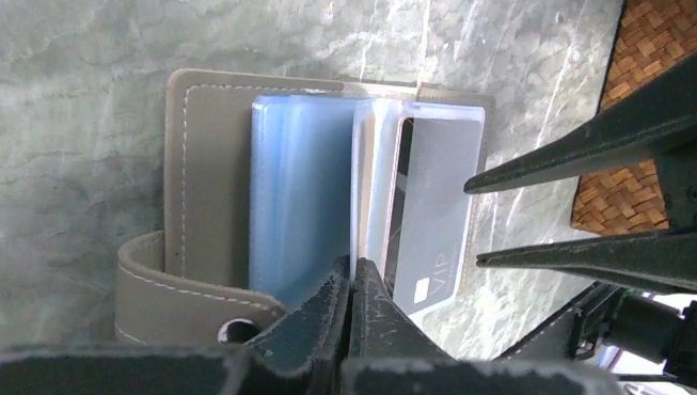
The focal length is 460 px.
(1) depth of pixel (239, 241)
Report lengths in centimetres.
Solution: 13.1 cm.
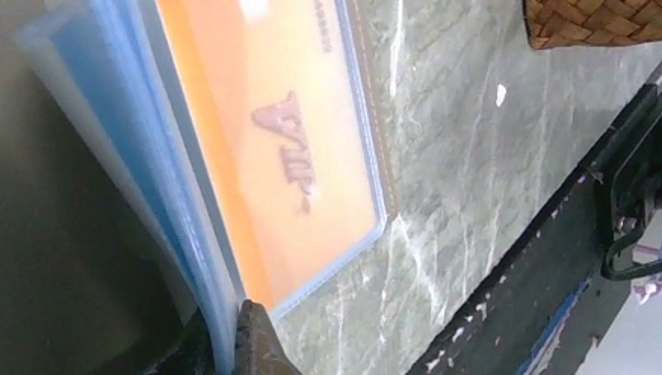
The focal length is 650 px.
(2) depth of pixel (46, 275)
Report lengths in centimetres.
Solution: 13.1 cm.
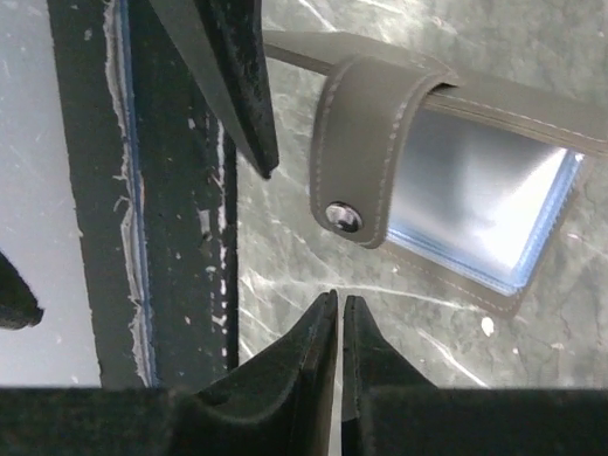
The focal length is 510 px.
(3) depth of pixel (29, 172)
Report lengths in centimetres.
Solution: 34.8 cm.
